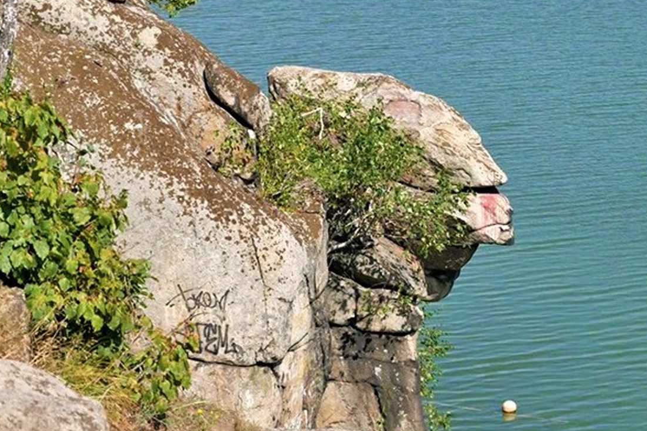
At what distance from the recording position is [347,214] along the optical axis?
59.3 ft

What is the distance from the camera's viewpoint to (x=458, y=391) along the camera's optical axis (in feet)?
84.2

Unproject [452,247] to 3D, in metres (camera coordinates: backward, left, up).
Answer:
(-20.46, -1.71, -0.43)

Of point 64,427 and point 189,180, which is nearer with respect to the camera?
point 64,427

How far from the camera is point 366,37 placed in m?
44.2

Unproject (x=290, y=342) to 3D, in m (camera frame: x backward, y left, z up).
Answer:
(-14.97, 0.32, -1.23)

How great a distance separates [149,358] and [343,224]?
691cm

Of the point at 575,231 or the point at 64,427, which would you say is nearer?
the point at 64,427

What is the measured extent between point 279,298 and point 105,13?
12.5ft

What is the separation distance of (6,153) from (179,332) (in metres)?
2.57

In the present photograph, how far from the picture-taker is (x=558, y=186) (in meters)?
33.2

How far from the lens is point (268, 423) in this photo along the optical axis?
14.7m

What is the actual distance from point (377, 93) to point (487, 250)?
1043cm

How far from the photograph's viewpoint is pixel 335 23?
45975 mm

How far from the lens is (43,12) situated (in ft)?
51.9

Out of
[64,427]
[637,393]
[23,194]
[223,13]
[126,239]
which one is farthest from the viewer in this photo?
[223,13]

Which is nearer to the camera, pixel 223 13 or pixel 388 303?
pixel 388 303

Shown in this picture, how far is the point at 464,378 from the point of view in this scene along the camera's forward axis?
85.5 ft

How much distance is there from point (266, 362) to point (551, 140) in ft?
73.5

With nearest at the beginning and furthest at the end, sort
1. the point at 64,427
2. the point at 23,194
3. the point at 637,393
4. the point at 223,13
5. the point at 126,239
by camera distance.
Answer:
the point at 64,427
the point at 23,194
the point at 126,239
the point at 637,393
the point at 223,13

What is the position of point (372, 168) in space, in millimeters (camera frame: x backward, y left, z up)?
(-17498, -558, 534)

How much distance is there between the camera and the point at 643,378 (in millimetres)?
25604

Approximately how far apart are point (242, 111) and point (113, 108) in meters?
2.68
